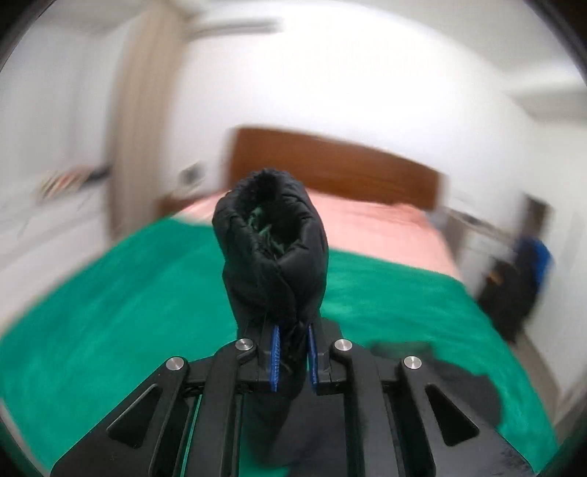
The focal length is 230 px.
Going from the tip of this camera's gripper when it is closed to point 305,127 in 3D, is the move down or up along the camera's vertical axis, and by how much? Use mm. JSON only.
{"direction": "up", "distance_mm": 959}

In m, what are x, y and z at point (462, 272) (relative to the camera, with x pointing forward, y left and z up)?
(1.449, -1.376, -0.247)

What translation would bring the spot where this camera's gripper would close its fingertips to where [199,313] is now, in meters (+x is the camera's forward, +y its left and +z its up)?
(0.386, 0.230, -0.146)

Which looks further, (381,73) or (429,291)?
(381,73)

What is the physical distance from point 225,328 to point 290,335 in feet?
1.499

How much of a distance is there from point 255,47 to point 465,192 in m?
2.317

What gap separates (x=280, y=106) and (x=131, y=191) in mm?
1482

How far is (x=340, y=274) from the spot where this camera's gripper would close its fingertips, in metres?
0.754

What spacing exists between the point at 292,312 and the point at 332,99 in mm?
1920

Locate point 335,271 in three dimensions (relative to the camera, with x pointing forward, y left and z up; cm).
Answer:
(86.7, -16.9, -11.5)

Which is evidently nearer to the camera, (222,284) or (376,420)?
(376,420)

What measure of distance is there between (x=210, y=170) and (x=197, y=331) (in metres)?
1.763

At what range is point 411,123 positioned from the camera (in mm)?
1526

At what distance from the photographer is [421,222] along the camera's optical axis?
1547mm

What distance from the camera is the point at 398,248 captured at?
50.66 inches

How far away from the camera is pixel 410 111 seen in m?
1.490

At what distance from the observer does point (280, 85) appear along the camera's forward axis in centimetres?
157.5

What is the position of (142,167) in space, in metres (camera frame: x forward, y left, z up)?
(1.645, 1.342, 0.668)

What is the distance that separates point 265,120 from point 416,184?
4.460ft

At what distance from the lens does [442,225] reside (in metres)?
1.762

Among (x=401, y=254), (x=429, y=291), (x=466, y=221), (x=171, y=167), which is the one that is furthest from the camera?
(x=171, y=167)

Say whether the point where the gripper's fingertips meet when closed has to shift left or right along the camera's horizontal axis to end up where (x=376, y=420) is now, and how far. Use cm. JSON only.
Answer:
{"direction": "right", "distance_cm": 2.4}

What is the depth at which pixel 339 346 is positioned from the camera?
0.081m

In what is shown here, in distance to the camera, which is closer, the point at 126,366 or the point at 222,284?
the point at 126,366

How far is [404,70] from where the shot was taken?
1.353m

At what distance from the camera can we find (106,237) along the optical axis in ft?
5.036

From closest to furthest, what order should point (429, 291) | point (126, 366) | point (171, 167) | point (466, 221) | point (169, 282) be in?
point (126, 366) → point (169, 282) → point (429, 291) → point (466, 221) → point (171, 167)
